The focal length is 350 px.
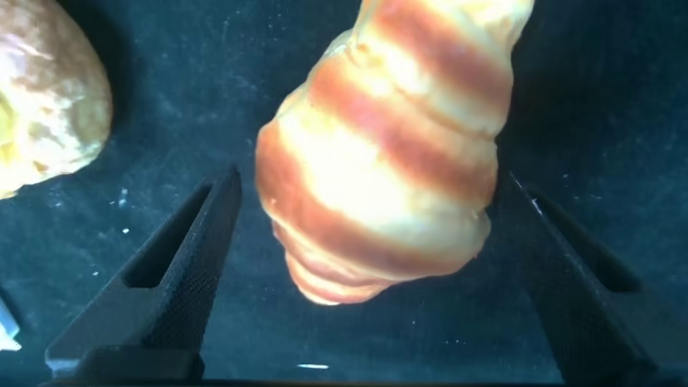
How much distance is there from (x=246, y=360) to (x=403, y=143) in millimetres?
191

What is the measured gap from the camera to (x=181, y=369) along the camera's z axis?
0.06 metres

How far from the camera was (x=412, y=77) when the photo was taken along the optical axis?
0.08 m

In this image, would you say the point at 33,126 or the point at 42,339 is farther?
the point at 42,339

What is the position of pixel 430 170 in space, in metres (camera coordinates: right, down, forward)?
(0.023, -0.007, 0.091)

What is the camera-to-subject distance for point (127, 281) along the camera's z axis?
0.08 m

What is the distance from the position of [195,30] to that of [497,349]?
8.52 inches

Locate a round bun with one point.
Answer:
(43,97)

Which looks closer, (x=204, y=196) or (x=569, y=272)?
(x=569, y=272)

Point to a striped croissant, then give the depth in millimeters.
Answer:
(387,151), 89 millimeters

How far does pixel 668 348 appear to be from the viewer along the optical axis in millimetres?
64

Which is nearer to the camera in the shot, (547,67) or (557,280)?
(557,280)

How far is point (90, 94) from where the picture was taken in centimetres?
11.1

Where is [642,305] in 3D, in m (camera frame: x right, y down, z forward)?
(0.063, 0.023, 0.073)

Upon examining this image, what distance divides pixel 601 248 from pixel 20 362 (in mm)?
332

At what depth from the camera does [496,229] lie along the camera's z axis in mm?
153

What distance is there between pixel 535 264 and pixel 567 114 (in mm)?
59

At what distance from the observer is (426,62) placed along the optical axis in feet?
0.27

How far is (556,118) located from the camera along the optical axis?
0.408 ft
